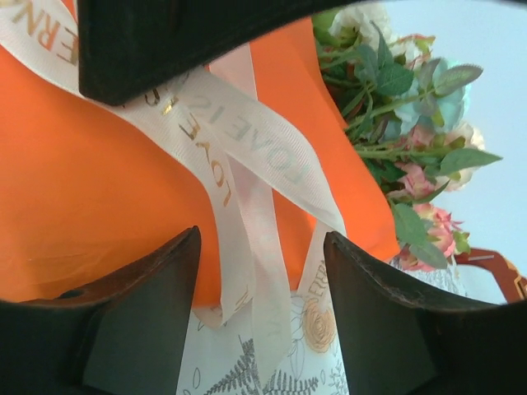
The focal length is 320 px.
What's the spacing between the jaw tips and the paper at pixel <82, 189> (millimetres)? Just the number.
76
